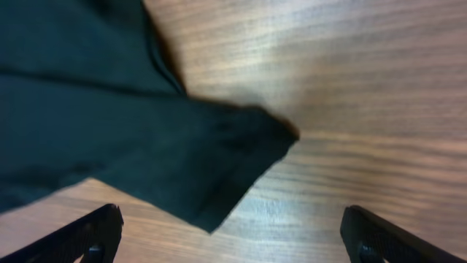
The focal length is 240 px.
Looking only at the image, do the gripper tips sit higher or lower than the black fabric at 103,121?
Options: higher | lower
lower
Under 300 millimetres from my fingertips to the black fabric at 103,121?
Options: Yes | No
Yes
